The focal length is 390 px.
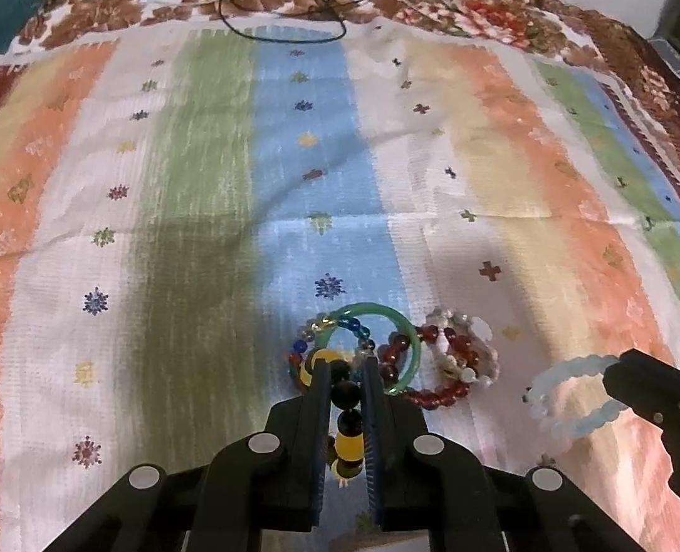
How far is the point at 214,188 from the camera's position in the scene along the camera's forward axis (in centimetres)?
33.0

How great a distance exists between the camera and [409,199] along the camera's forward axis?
1.153 feet

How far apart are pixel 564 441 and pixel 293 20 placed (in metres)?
0.669

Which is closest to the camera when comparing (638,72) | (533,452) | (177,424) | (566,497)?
(566,497)

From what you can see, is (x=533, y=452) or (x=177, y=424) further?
(x=533, y=452)

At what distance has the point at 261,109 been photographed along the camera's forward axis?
394 mm

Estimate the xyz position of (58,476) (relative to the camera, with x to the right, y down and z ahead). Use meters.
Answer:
(-0.192, 0.136, 0.183)

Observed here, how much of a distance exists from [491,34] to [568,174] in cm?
39.9

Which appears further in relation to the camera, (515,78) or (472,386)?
(515,78)

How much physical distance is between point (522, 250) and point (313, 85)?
1.007 feet

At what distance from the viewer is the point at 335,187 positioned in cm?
34.5

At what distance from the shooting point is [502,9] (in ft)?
2.123

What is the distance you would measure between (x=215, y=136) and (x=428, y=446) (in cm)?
37.1

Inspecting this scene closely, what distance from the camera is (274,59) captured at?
45.0cm

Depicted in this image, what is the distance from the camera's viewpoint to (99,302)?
257 millimetres

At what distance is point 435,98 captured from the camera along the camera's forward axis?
0.454 m

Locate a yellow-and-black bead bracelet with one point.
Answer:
(346, 432)

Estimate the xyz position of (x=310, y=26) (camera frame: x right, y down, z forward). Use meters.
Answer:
(-0.048, -0.398, 0.522)
